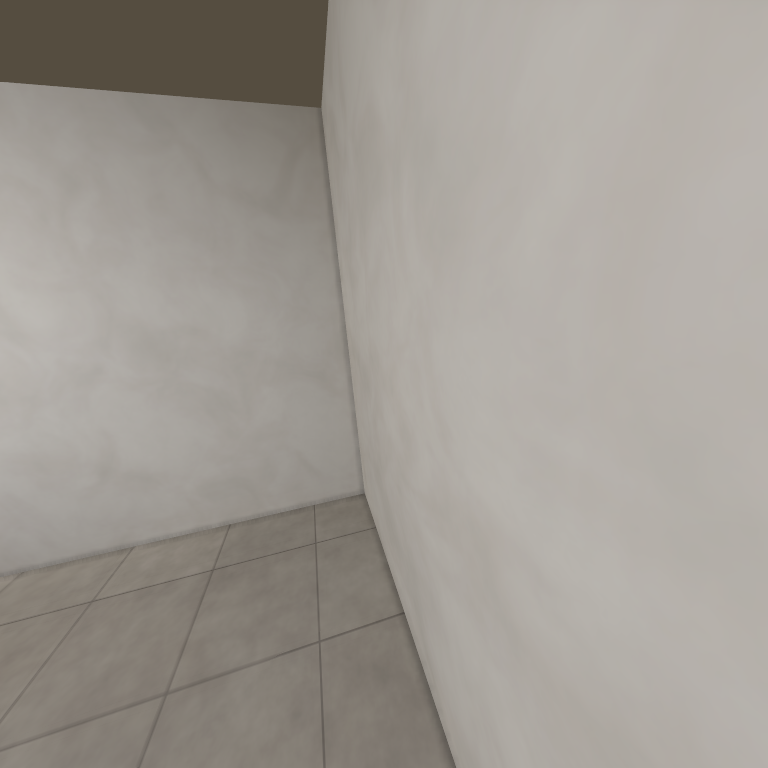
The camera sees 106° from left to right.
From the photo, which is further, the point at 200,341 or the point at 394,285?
the point at 200,341

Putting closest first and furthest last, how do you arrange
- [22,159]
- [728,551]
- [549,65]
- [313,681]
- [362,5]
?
[728,551], [549,65], [362,5], [313,681], [22,159]

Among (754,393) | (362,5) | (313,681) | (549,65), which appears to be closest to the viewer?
(754,393)

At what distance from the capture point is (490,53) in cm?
34.1

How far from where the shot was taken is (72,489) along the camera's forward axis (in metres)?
1.776

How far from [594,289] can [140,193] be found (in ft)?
7.287

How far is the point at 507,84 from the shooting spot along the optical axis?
0.323 m

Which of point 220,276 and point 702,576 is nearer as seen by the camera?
point 702,576

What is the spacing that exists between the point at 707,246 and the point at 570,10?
9.66 inches

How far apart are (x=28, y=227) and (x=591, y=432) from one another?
251.9 centimetres

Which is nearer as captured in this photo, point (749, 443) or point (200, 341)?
point (749, 443)

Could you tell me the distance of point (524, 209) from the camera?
0.324 m

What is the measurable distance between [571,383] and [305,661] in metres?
1.569

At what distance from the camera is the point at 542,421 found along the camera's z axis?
342mm

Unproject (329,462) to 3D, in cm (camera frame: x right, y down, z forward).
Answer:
(-41.5, 59.8, 217.3)

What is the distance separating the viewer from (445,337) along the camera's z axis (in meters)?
0.556

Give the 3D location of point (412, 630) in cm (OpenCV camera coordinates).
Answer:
(12.4, 107.4, 124.3)

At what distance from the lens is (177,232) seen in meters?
1.639

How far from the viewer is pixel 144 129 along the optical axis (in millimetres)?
1511

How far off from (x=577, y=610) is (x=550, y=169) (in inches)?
18.99

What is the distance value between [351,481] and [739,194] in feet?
7.587

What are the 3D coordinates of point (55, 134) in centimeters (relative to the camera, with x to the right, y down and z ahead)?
(-164.7, -125.1, 143.1)

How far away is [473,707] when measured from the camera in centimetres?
68.3
